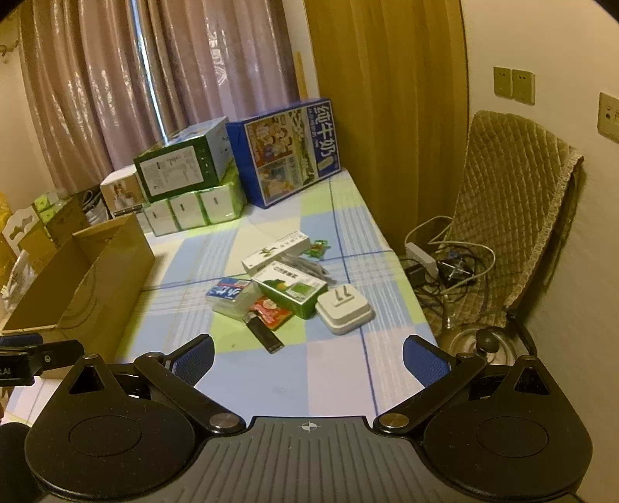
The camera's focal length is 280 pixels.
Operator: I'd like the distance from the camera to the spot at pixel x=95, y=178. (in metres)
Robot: The camera is 1.523 m from the spot at pixel x=95, y=178.
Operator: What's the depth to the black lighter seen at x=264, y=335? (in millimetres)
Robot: The black lighter seen at x=264, y=335 sits about 397 mm away.
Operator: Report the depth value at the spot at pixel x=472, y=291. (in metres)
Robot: I'd say 0.815 m.
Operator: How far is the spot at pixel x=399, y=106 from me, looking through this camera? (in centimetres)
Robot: I'd estimate 76.5 cm.
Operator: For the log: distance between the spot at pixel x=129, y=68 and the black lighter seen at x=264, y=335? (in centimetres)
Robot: Best guess: 175.7 cm.
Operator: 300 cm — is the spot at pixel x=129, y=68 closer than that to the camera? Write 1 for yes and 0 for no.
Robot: 1
